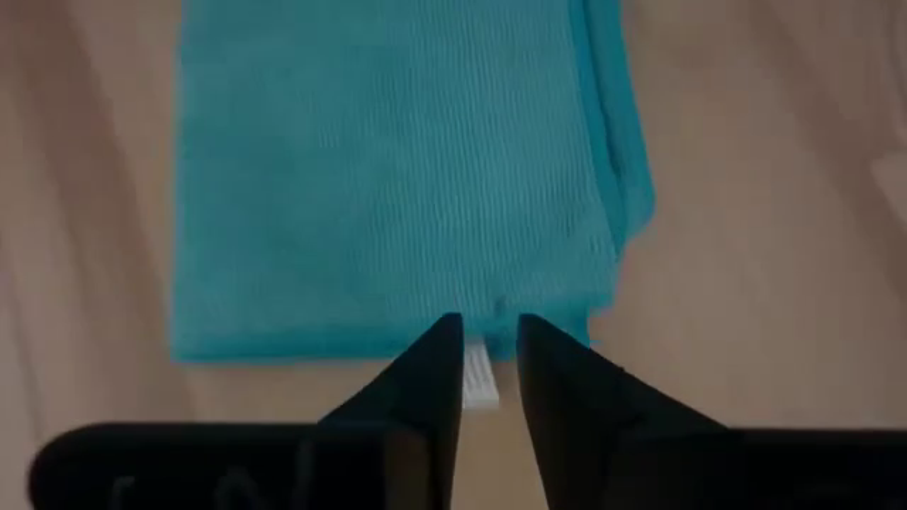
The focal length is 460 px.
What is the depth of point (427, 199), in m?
0.147
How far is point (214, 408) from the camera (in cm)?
14.1
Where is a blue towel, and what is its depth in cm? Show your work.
Pixel: (414, 184)
Edges: (177, 180), (648, 180)
Apparent size = 648 - 177 = 471 px
Real size: about 15.4 cm
Distance from the camera = focal length * real size / apparent size = 460 * 15.4 / 471 = 15.0 cm
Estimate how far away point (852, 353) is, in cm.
14.6
